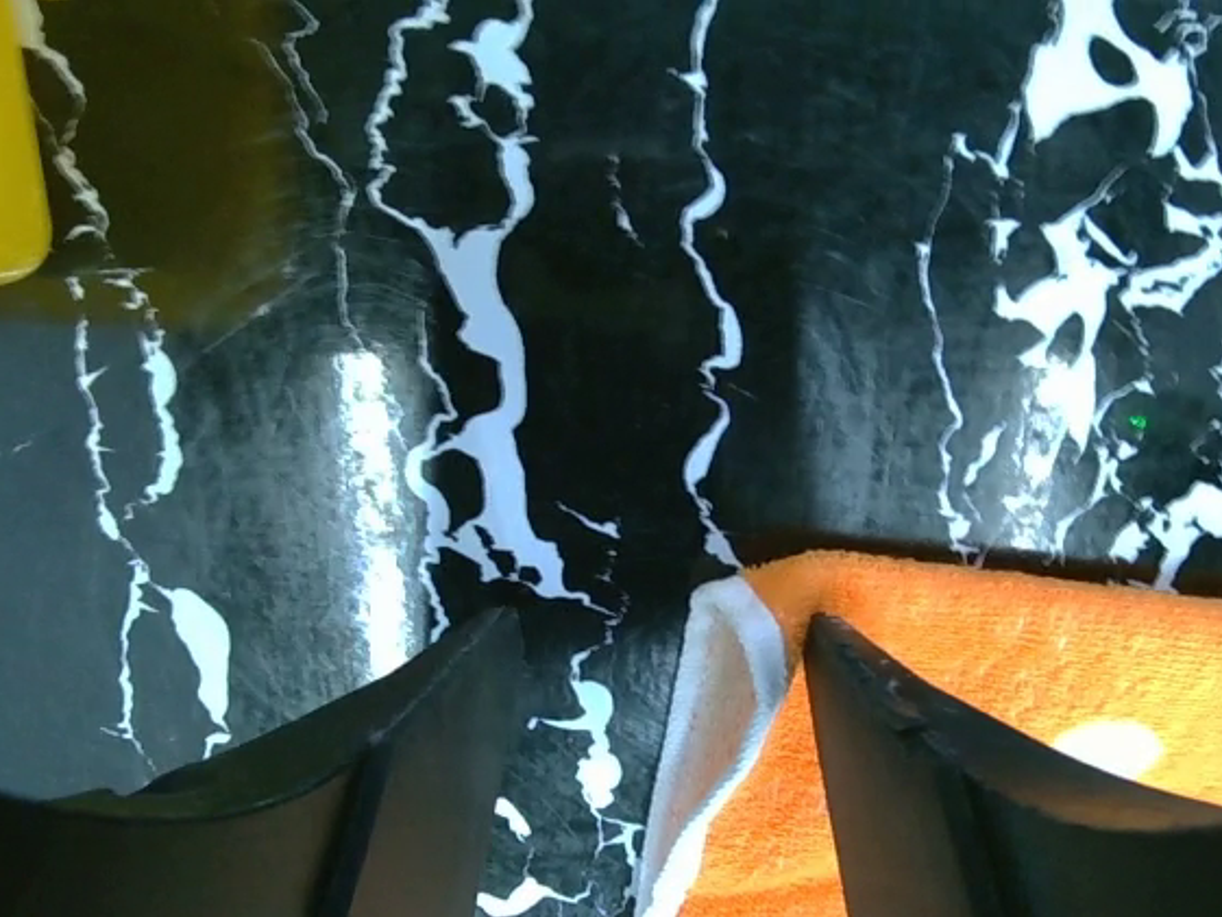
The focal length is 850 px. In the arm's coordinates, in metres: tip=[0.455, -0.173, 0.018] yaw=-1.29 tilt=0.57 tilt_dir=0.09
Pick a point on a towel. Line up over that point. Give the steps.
Towel: pixel (1212, 700)
Where the gripper would land: (655, 624)
Error right in the image ≈ 0.107 m
Error up in the image ≈ -0.016 m
Image right, in the arm's axes = (cos(yaw), sin(yaw)) = (cos(-1.29), sin(-1.29)) = (0.277, -0.961)
Image up, in the arm's axes = (-sin(yaw), cos(yaw)) = (0.961, 0.277)
Move = error right × image right + error up × image up = 0.107 × (0.277, -0.961) + (-0.016) × (0.961, 0.277) = (0.014, -0.107) m
Goal = tip + move = (0.455, -0.173) + (0.014, -0.107) = (0.469, -0.280) m
Distance to move = √(0.014² + (-0.107)²) = 0.108 m
Already lined up (within 0.02 m)? 0.108 ≥ 0.02, so no
